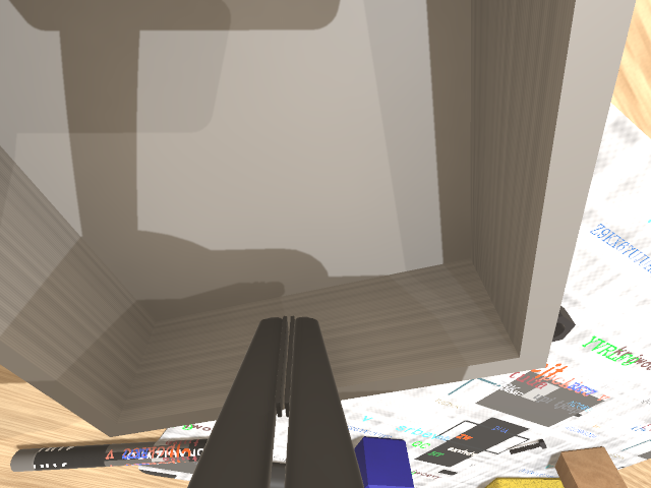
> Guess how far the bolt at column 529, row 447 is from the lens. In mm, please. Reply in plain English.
Close to 232 mm.
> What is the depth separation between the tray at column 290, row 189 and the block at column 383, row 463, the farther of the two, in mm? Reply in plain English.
The gap is 104 mm.
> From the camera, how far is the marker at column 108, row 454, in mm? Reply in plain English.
It's 204 mm away.
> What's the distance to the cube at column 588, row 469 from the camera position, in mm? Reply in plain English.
It's about 234 mm away.
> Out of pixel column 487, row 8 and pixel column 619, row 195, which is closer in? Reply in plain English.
Pixel column 487, row 8, it seems.
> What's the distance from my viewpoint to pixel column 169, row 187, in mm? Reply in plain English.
Maybe 103 mm.
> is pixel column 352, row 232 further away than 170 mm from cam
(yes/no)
no
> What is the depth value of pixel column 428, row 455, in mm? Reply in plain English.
The depth is 241 mm.
